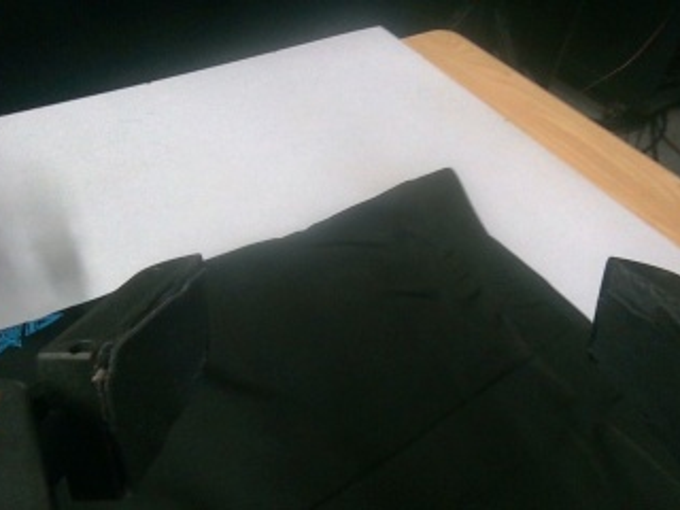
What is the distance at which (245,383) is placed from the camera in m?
0.23

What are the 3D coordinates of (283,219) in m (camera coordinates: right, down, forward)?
(-0.037, -0.023, 0.308)

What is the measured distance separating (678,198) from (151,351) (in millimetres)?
418

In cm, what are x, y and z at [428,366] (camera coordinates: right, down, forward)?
(4.5, 5.7, 23.4)

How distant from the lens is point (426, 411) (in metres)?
0.22

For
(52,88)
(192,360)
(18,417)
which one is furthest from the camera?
(52,88)

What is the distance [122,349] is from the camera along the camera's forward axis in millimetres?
65

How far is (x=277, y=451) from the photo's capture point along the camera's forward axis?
0.680 feet

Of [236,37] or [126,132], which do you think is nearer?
[126,132]

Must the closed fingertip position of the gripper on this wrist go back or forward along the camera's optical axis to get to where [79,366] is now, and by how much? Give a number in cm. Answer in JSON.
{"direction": "back", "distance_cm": 5.2}

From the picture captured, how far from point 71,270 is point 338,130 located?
21.5 cm

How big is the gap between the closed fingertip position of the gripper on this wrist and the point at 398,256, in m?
0.17

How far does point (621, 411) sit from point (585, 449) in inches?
1.17

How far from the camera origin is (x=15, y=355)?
23.7cm

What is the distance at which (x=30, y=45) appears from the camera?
40.6 centimetres

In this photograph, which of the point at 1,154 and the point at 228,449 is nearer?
the point at 228,449

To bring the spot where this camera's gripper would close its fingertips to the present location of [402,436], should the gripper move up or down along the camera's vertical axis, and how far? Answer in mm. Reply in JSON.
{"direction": "down", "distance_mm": 77}

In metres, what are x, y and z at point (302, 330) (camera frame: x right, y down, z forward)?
(-0.020, 0.040, 0.249)

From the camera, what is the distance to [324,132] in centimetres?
37.1

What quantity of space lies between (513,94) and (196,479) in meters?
0.42

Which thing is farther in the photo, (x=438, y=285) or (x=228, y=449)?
(x=438, y=285)

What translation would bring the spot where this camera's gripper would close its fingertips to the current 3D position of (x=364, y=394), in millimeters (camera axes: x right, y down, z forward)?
(0, 61, 113)

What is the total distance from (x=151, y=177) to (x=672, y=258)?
35.6 centimetres

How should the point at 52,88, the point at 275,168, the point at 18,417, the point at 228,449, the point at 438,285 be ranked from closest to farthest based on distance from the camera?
the point at 18,417
the point at 228,449
the point at 438,285
the point at 275,168
the point at 52,88

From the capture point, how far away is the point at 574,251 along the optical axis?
0.959 feet

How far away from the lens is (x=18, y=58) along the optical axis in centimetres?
40.6

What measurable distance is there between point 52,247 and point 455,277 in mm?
250
